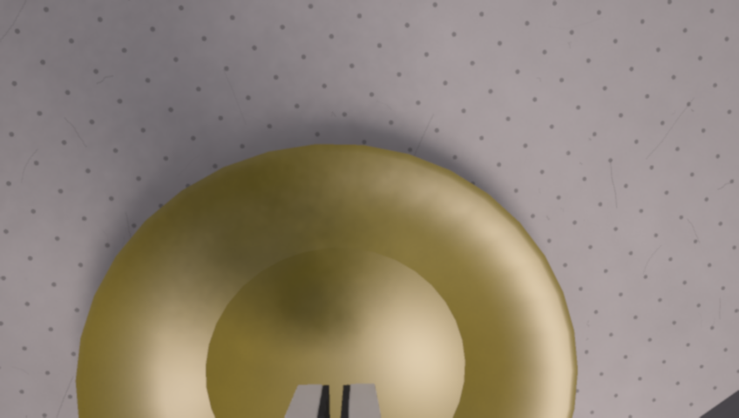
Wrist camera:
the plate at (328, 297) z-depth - 171 millimeters
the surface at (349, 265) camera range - 170 millimeters
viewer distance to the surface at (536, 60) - 169 millimeters
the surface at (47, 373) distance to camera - 171 millimeters
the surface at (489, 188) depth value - 174 millimeters
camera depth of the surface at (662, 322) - 188 millimeters
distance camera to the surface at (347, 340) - 174 millimeters
